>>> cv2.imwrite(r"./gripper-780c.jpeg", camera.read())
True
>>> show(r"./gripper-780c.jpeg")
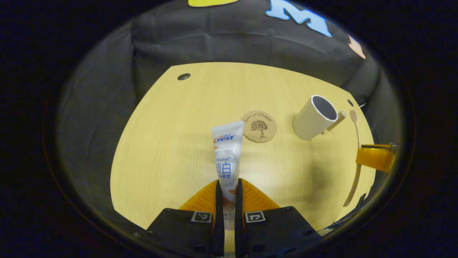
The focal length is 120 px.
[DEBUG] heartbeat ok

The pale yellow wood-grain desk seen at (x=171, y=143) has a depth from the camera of 26.5 cm.
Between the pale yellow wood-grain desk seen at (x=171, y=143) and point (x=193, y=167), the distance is 9.1 cm.
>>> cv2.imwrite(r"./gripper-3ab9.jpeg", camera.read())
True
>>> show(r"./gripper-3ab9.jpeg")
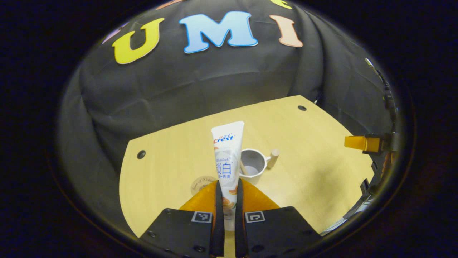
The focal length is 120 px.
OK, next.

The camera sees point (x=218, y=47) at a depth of 43.4 cm.
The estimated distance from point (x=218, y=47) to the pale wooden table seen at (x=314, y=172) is 75.7 cm.
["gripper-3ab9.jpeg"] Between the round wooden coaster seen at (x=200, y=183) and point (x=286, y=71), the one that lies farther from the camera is point (x=286, y=71).
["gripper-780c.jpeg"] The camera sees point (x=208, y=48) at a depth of 41.6 cm.
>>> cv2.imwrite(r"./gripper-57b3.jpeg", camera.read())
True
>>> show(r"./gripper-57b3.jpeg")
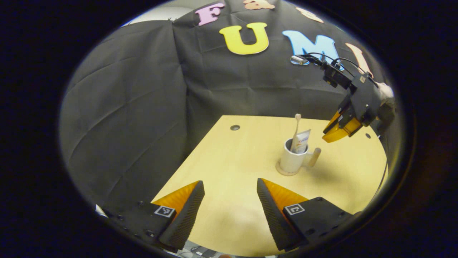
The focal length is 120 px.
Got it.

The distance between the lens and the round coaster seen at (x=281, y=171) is 37.2 cm.
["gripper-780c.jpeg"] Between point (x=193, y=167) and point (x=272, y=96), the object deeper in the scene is point (x=272, y=96).
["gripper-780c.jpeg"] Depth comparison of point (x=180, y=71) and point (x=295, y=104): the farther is point (x=180, y=71).
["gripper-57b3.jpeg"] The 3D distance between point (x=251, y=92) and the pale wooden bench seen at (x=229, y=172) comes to 57.0 cm.
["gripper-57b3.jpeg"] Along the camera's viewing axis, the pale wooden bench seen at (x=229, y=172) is 42.8 cm out.
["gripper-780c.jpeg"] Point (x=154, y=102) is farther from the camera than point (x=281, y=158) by 9.6 cm.
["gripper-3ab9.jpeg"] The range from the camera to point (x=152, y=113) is 52.7 cm.
